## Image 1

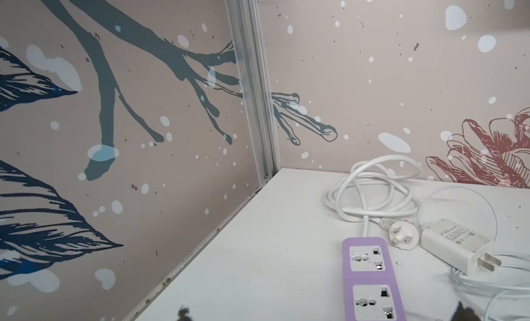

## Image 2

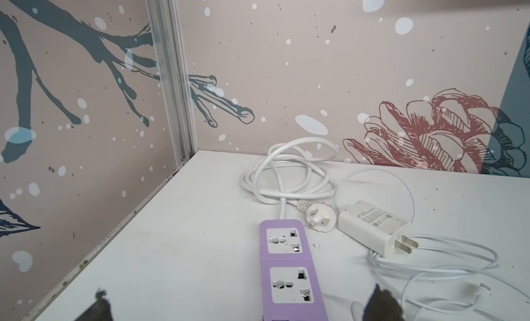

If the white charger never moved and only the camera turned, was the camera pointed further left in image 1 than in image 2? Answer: yes
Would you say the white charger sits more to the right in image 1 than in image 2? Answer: yes
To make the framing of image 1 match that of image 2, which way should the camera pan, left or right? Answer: right
